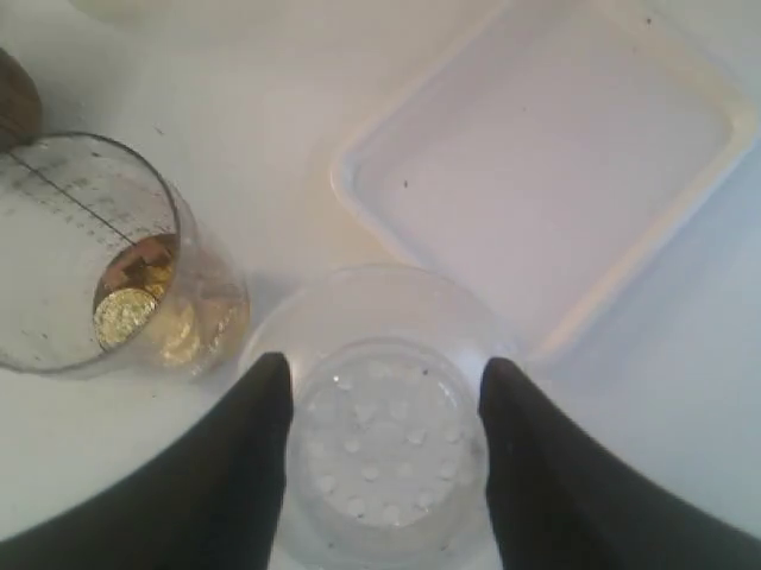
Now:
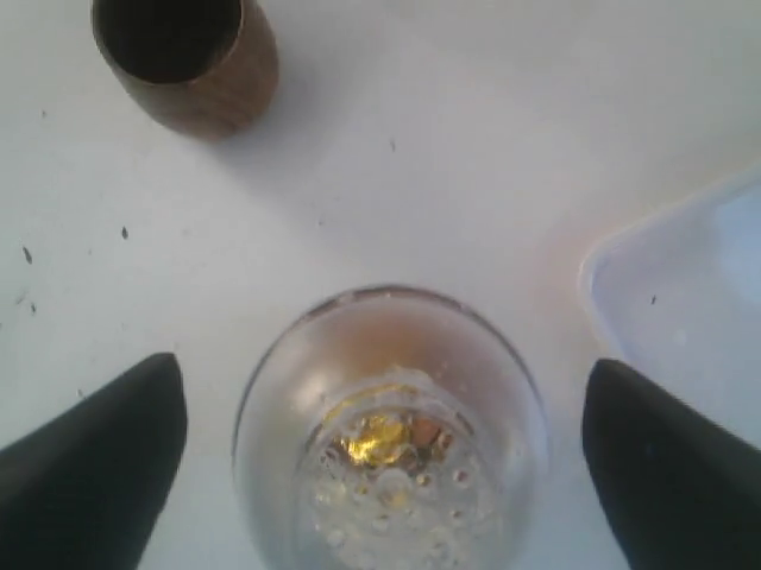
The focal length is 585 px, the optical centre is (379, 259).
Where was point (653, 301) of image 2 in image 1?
[405, 185]
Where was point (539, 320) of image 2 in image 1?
[315, 227]
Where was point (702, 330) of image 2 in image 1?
[448, 195]
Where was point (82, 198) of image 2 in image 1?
out of view
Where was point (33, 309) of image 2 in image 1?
out of view
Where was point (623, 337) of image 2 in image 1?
[387, 220]
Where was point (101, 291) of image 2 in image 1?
out of view
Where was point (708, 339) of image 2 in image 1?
[455, 200]
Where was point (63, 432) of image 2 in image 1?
on the gripper
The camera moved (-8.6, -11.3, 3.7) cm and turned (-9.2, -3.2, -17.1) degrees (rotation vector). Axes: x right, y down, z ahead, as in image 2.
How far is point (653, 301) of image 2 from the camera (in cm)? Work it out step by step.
Match in image 1: (405, 185)
Lens distortion: small
With the camera's turn undone = (405, 185) rotated by (9.2, 3.2, 17.1) degrees = (475, 104)
Disparity in y = 104 - 301 = -197 px
Pixels from centre = 104 - 259 = -155 px
Depth = (focal length × move down - pixels from centre × move ahead) / disparity = (585 × (-11.3) - (-155) × 3.7) / (-197) = (-6610.5 - (-573.5)) / (-197) = -6037 / (-197) = 30.6 cm
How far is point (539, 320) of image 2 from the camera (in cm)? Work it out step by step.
Match in image 1: (315, 227)
Lens distortion: small
With the camera's turn undone = (315, 227) rotated by (9.2, 3.2, 17.1) degrees = (373, 120)
Disparity in y = 120 - 320 = -200 px
Pixels from centre = 120 - 259 = -139 px
Depth = (focal length × move down - pixels from centre × move ahead) / disparity = (585 × (-11.3) - (-139) × 3.7) / (-200) = (-6610.5 - (-514.3)) / (-200) = -6096.2 / (-200) = 30.5 cm
